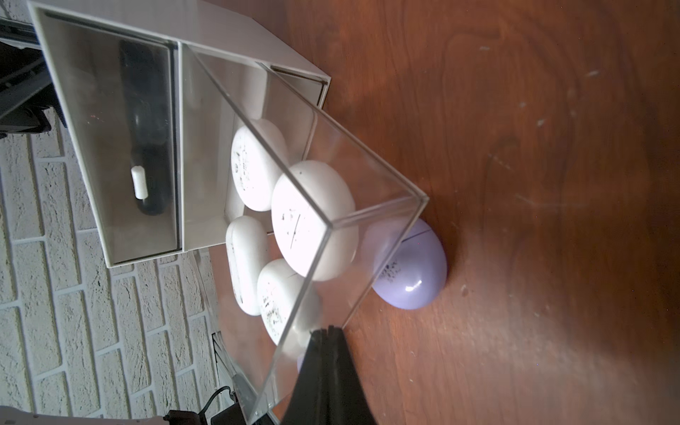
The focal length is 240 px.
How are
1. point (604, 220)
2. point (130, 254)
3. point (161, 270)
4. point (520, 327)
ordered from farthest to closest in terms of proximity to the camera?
point (161, 270), point (130, 254), point (520, 327), point (604, 220)

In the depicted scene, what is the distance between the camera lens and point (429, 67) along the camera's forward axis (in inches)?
4.58

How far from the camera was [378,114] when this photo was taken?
0.469ft

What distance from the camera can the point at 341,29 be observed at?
158 mm

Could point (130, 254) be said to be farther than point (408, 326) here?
Yes

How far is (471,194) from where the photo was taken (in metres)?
0.108

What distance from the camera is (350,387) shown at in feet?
0.195

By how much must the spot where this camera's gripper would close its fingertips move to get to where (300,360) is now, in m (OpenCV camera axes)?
(-0.014, 0.015, 0.016)

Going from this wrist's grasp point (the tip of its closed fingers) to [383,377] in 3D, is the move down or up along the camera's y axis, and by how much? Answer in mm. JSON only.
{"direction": "down", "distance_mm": 59}

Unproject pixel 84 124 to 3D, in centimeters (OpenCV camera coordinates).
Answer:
(-11.9, -3.8, 11.6)

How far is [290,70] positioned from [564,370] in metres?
0.192

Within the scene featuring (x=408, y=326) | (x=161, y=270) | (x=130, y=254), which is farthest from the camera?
(x=161, y=270)

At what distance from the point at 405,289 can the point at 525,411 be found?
6.5 centimetres

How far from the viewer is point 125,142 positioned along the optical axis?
13.0cm

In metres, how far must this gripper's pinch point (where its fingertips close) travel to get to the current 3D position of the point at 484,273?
0.075

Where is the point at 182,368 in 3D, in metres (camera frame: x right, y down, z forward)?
(-0.377, 0.385, 0.614)

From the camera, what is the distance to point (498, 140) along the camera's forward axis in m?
0.098

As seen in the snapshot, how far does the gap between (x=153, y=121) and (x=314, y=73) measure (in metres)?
0.101

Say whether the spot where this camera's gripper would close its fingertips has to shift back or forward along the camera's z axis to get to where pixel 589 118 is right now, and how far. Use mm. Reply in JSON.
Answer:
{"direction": "back", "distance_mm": 17}

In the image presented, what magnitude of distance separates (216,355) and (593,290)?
768 mm

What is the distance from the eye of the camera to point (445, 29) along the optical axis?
108 mm

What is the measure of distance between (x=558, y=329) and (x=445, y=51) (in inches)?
4.57

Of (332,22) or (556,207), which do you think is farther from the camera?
(332,22)

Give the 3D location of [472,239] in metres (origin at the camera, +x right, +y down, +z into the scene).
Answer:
(0.066, 0.013, 0.110)

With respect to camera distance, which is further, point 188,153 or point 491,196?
point 188,153

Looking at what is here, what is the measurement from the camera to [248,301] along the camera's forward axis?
15.4 cm

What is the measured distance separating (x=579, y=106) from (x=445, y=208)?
0.186ft
